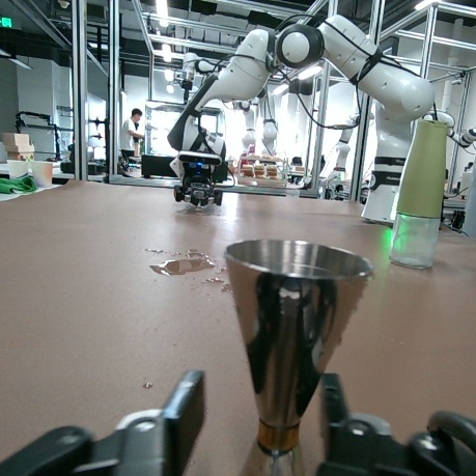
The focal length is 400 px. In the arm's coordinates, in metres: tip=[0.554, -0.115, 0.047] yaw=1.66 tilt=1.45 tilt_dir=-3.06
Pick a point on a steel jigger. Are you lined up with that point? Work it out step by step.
Steel jigger: pixel (296, 301)
Going straight down, the gripper lands at: (258, 445)
Error right in the image ≈ 0.010 m
Error up in the image ≈ -0.027 m (measured parallel to the ground, though from here the point appears above the landing spot)
Image right, in the arm's axes = (cos(yaw), sin(yaw)) = (cos(1.66), sin(1.66)) = (-0.089, 0.996)
Image up, in the arm's axes = (-sin(yaw), cos(yaw)) = (-0.996, -0.089)
Move = error right × image right + error up × image up = 0.010 × (-0.089, 0.996) + (-0.027) × (-0.996, -0.089) = (0.026, 0.012) m
New position = tip + move = (0.554, -0.115) + (0.026, 0.012) = (0.580, -0.103) m
Length of the move = √(0.026² + 0.012²) = 0.029 m
Lined up (within 0.02 m)? 0.029 ≥ 0.02, so no
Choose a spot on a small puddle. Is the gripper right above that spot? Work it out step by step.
Small puddle: pixel (185, 264)
Going straight down, the gripper lands at: (258, 445)
Error right in the image ≈ -0.126 m
Error up in the image ≈ 0.388 m
Image right, in the arm's axes = (cos(yaw), sin(yaw)) = (cos(1.66), sin(1.66)) = (-0.089, 0.996)
Image up, in the arm's axes = (-sin(yaw), cos(yaw)) = (-0.996, -0.089)
Move = error right × image right + error up × image up = -0.126 × (-0.089, 0.996) + 0.388 × (-0.996, -0.089) = (-0.375, -0.160) m
New position = tip + move = (0.554, -0.115) + (-0.375, -0.160) = (0.179, -0.275) m
Length of the move = √((-0.375)² + (-0.160)²) = 0.408 m
Lined up (within 0.02 m)? 0.408 ≥ 0.02, so no
